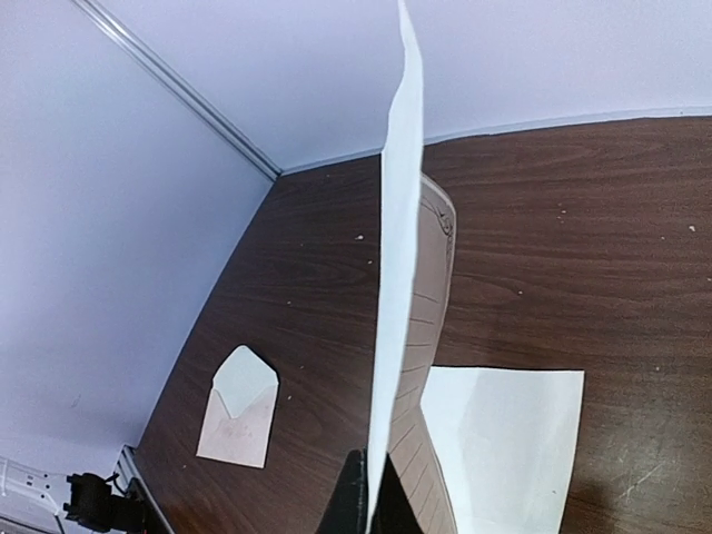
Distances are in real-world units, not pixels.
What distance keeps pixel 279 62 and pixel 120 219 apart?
1.402 ft

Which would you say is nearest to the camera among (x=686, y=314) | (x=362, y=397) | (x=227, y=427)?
(x=686, y=314)

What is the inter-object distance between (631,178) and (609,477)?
289mm

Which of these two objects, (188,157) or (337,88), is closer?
(337,88)

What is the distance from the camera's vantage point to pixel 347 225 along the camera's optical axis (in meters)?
0.567

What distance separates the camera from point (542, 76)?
39.4cm

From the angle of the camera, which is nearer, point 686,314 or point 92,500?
point 686,314

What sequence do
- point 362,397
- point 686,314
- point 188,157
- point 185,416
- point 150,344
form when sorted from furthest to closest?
point 188,157, point 150,344, point 185,416, point 362,397, point 686,314

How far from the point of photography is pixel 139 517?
0.448 metres

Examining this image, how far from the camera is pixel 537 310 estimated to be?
1.040 ft

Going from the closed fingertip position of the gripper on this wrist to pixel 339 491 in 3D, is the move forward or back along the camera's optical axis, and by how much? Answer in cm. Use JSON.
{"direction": "back", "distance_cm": 2.1}

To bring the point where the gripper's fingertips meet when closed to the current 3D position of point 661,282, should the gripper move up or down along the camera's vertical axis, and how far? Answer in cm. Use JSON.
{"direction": "up", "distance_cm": 4.0}

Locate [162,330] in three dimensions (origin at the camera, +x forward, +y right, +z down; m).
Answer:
(0.707, -0.414, 0.139)

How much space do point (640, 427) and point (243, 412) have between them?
0.463 metres

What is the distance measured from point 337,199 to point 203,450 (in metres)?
0.454

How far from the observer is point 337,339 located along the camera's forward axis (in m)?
0.449

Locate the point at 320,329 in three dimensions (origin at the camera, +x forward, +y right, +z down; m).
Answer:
(0.477, -0.051, 0.083)

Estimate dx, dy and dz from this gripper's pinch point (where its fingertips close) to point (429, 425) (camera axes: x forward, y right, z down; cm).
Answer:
(22.8, 6.1, 9.2)

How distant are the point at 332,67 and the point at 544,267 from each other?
42.7 cm

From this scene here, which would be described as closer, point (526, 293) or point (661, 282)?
point (661, 282)

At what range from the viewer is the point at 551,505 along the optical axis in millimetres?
218

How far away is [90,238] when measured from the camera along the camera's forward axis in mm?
595

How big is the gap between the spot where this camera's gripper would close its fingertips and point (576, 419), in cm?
23.5

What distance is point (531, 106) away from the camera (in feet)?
1.442

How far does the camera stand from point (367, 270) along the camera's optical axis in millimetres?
485

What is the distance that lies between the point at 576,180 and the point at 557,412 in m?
0.246

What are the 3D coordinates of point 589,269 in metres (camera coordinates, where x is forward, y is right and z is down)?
(0.304, 0.210, 0.005)
